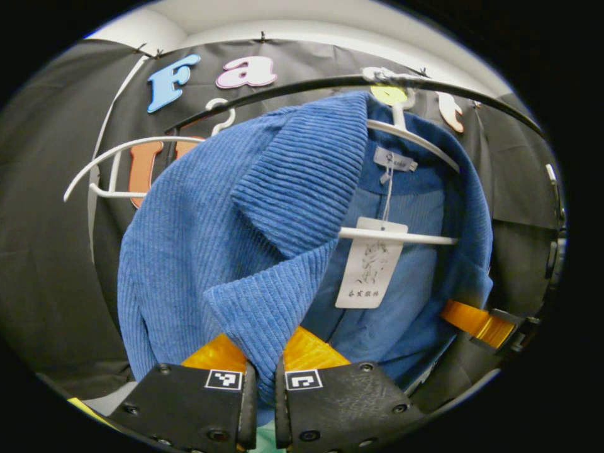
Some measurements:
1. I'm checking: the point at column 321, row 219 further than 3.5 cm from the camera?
Yes.
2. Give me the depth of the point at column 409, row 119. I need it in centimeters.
12.8 cm.
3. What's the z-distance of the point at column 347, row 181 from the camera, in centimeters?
8.8 cm.
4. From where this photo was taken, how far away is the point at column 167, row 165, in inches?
11.9 in.
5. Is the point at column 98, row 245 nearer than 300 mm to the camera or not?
No.
